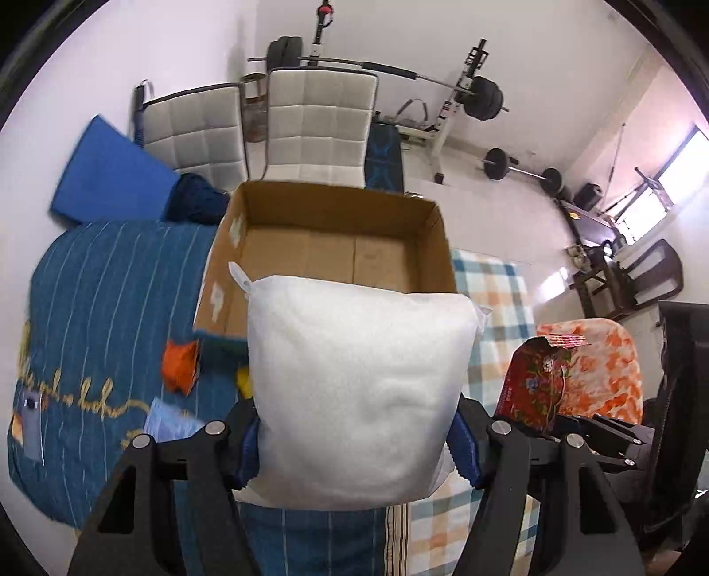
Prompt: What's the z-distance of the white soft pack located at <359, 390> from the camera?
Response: 8.9 cm.

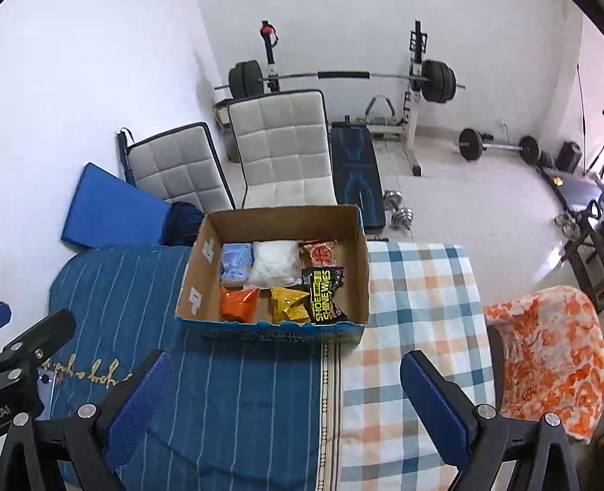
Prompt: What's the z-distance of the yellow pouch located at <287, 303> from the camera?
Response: 55.0 cm.

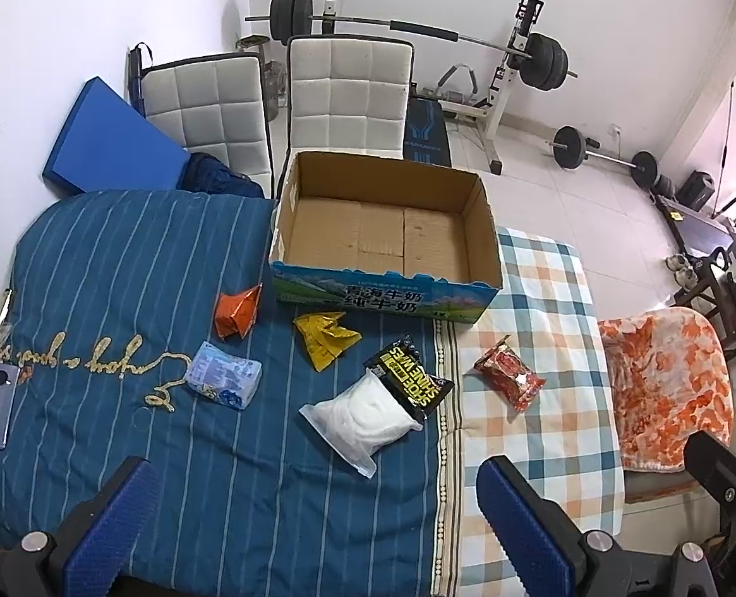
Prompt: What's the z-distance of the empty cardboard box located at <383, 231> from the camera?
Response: 75.8 cm.

